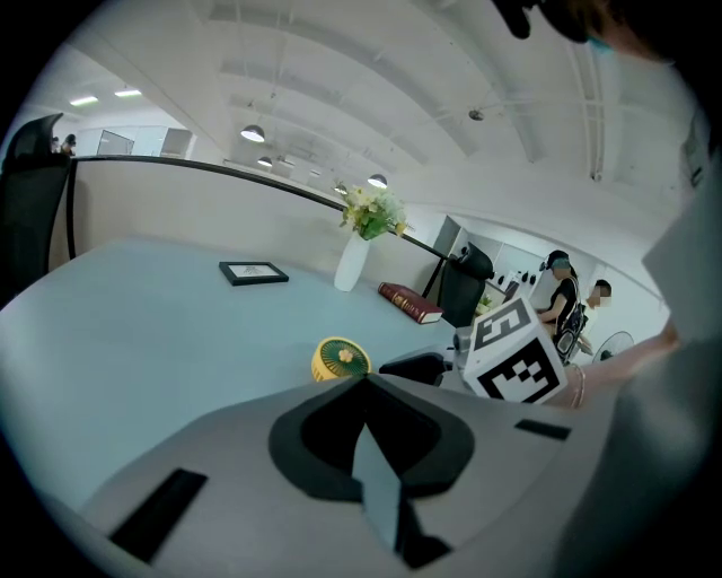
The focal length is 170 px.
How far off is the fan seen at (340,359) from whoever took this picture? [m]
0.204 m
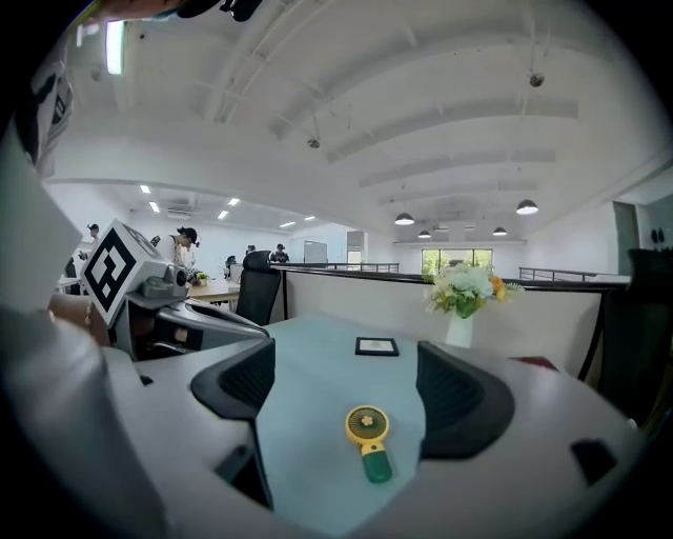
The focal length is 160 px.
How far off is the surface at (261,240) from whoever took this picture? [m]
5.379 m
